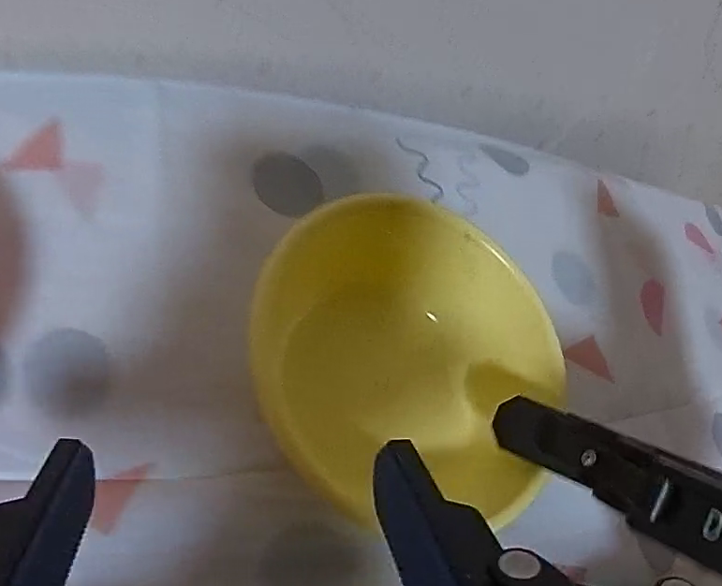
Question: Judging by depth only, is pixel (646, 369) nearer to the viewer than pixel (711, 483)?
Answer: No.

Question: What's the distance from my viewpoint to pixel (269, 243)? Use a full sentence.
Answer: The range from the camera to pixel (269, 243) is 22.3 centimetres.

Question: Compute the depth of pixel (705, 381) in camera coordinates. Use a full sentence.
Answer: Pixel (705, 381) lies at roughly 30.7 centimetres from the camera.

Question: Depth to pixel (152, 4), please. Use a full sentence.
Answer: The range from the camera to pixel (152, 4) is 21.2 centimetres.

Question: Which of these is closer to the viewer: pixel (230, 321) or pixel (392, 36)? Use a full sentence.
Answer: Checking pixel (230, 321) against pixel (392, 36), the one with less depth is pixel (230, 321).

Question: How far would I have to move to get from pixel (646, 369) to pixel (711, 483) in a straight line? Use a full sentence.
Answer: The straight-line distance between pixel (646, 369) and pixel (711, 483) is 19.7 centimetres.

